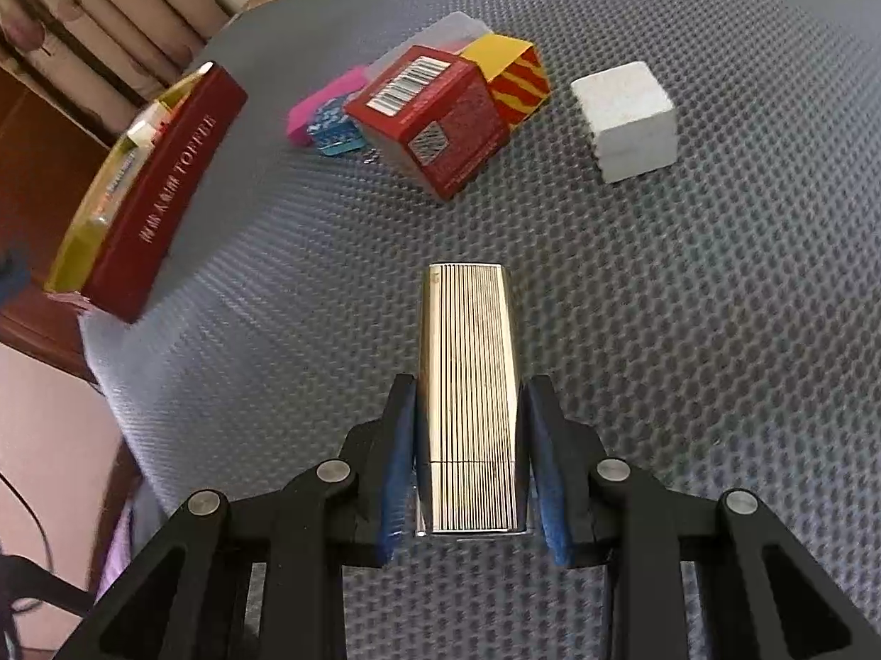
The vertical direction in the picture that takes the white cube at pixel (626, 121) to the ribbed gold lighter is down.
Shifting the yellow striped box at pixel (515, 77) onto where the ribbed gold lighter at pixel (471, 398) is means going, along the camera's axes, 20 mm left, 119 mm down and 76 mm back.
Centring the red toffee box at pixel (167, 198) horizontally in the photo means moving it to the right.
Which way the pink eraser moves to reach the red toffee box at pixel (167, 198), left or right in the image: left.
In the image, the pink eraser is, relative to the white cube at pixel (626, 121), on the left.
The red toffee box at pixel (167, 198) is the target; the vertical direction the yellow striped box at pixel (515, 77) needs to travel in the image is down.
